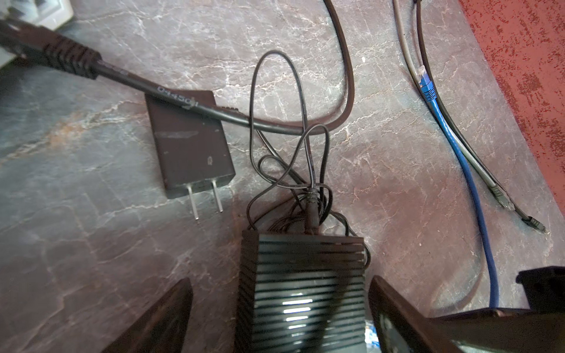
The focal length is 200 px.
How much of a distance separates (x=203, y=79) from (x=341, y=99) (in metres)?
0.13

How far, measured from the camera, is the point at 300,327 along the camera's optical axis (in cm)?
9.3

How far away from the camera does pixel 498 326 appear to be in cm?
10.0

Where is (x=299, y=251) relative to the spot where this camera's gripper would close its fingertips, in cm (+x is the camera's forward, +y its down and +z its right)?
(0.5, -1.5, 1.0)

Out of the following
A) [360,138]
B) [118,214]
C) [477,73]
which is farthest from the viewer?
[477,73]

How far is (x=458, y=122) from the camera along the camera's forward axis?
0.31 metres

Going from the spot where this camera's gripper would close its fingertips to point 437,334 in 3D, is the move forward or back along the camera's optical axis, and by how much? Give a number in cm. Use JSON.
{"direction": "back", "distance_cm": 3.2}

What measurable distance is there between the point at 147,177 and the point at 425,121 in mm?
316

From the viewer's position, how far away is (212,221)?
0.12 metres

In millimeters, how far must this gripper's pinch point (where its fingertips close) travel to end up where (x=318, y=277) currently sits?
22

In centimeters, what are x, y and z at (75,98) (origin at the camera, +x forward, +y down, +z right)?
(10.7, -3.9, -11.1)

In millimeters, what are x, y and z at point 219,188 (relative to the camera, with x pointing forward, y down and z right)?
(127, 8, -39)

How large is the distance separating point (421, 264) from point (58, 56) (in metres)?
0.28

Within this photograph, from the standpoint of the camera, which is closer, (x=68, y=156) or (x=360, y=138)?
(x=68, y=156)

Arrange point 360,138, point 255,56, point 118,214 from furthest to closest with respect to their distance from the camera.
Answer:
point 360,138 → point 255,56 → point 118,214

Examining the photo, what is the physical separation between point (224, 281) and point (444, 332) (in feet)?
0.41

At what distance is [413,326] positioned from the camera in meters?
0.07

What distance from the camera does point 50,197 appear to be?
0.305 feet

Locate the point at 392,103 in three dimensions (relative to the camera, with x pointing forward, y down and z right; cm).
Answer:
(24.1, -8.1, 13.6)

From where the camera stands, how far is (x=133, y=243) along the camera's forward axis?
10.1 centimetres

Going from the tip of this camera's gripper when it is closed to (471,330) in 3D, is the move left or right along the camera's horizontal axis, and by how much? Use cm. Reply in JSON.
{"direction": "right", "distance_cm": 10.1}

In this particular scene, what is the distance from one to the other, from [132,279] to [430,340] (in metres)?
0.12

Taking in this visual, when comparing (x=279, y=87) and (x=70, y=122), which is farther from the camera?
(x=279, y=87)

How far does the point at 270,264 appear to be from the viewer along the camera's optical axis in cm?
9.2

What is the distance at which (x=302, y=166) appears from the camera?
15.9 cm

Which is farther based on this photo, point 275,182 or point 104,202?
point 275,182

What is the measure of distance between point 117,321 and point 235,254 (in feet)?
0.19
